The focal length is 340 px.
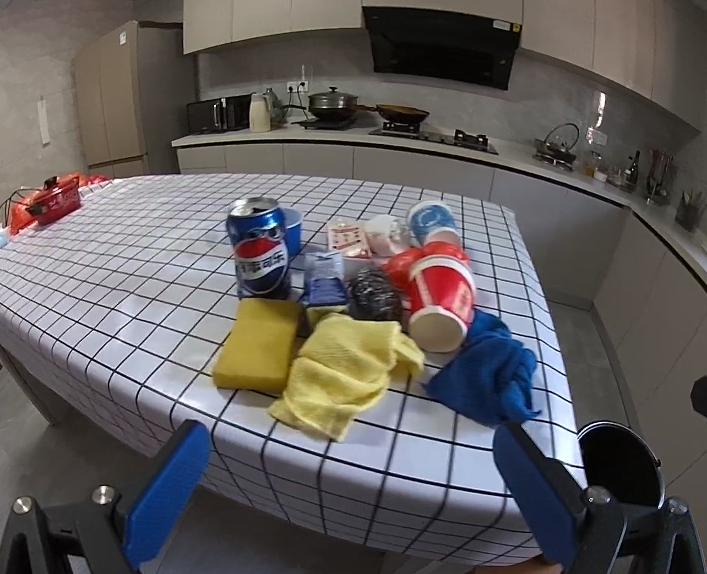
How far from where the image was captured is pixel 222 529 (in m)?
0.768

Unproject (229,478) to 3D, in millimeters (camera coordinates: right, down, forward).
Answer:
(-114, 173, 257)

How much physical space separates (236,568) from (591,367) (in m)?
1.763

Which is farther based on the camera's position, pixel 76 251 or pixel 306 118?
pixel 306 118

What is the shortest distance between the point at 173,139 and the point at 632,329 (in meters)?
3.038

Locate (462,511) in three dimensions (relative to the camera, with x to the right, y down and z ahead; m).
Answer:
(0.075, 0.150, 0.182)

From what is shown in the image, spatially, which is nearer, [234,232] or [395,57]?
[234,232]

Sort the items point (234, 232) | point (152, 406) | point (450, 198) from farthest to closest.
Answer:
point (450, 198), point (234, 232), point (152, 406)

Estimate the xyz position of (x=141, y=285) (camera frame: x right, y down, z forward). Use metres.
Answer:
(-0.276, -0.009, 0.379)

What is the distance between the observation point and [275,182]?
28.96 inches

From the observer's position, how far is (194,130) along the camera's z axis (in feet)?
6.511

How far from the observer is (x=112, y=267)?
42.1 cm

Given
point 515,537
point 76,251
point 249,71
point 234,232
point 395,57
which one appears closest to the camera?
point 515,537

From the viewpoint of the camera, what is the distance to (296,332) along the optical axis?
28.8 cm

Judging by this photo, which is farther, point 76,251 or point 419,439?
point 76,251

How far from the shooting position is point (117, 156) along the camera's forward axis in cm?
182.5

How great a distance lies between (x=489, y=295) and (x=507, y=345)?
13.8 cm

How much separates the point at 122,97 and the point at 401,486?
249.4 centimetres

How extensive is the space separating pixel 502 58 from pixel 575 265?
1.267 m

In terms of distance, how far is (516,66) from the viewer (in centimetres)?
156.9

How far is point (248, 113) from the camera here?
1904 millimetres

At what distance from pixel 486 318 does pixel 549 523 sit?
27.5cm

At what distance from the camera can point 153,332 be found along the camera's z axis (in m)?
0.308
